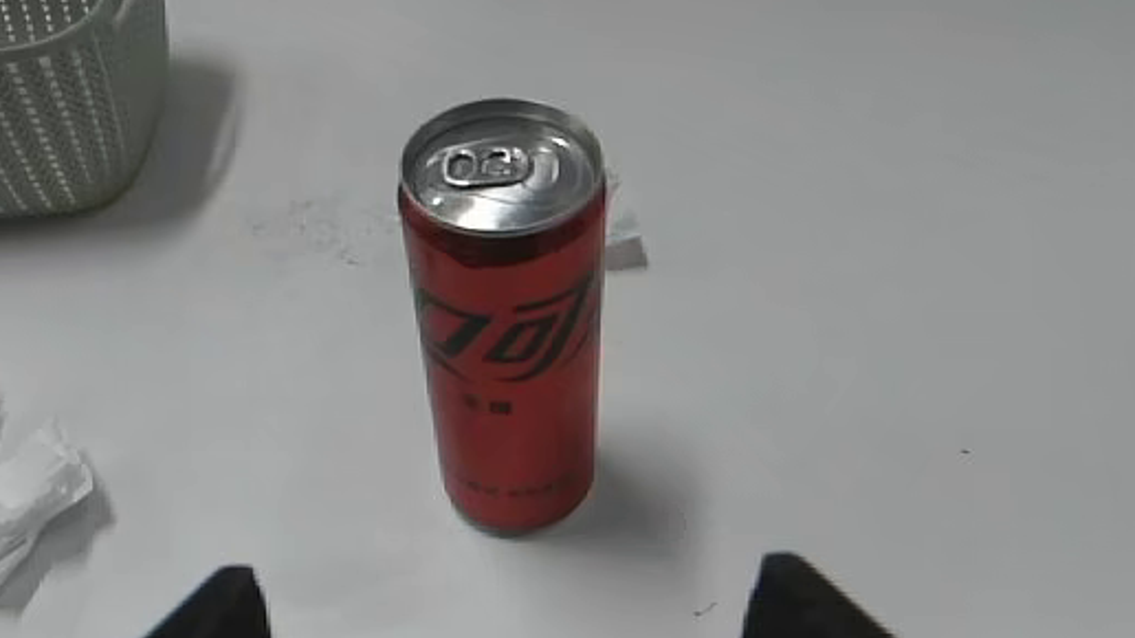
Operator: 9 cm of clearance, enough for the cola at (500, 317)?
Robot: yes
